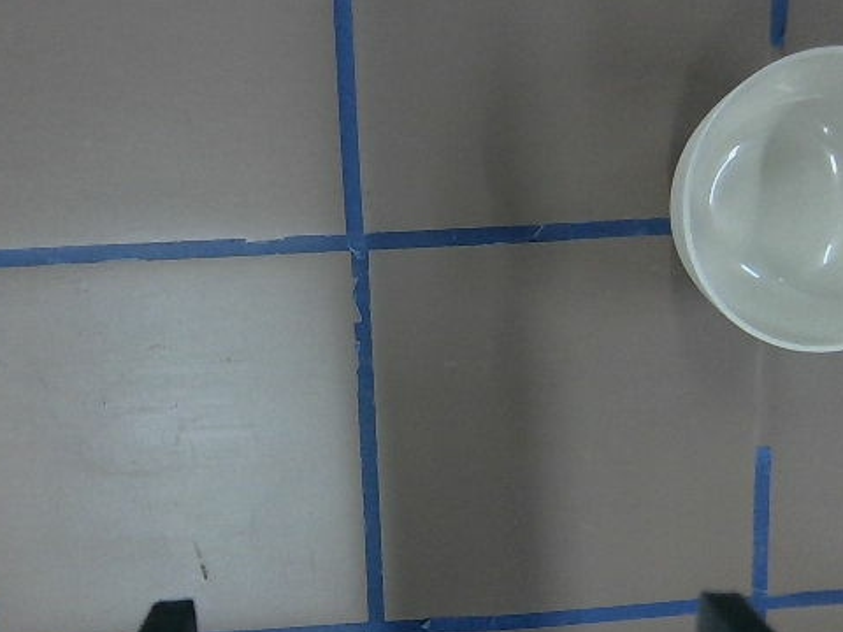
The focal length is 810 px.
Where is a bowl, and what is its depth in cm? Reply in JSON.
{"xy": [805, 178], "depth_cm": 46.9}
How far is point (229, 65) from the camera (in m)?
0.446
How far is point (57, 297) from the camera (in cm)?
46.1
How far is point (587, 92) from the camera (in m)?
0.457
